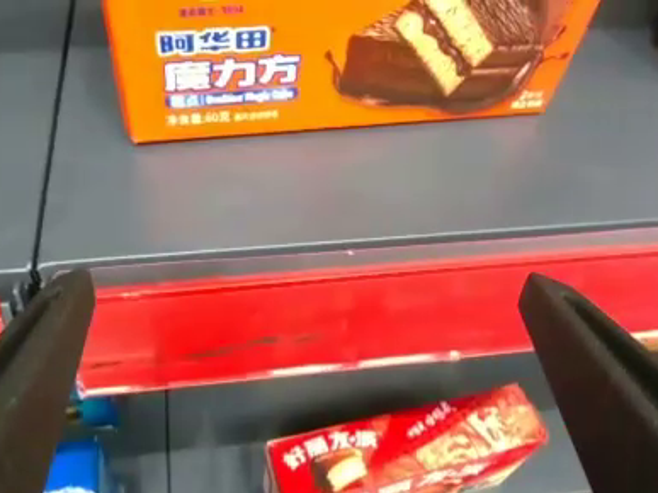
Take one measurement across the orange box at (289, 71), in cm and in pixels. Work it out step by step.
True span ≈ 17.6 cm
Edge pixels: (114, 71), (563, 71)
Span in the image = 563 - 114 = 449 px
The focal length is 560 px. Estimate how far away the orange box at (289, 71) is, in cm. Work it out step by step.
Distance = focal length × true span / span in the image = 560 × 17.6 / 449 = 22.0 cm
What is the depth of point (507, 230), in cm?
20.0
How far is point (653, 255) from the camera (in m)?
0.205
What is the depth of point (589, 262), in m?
0.204
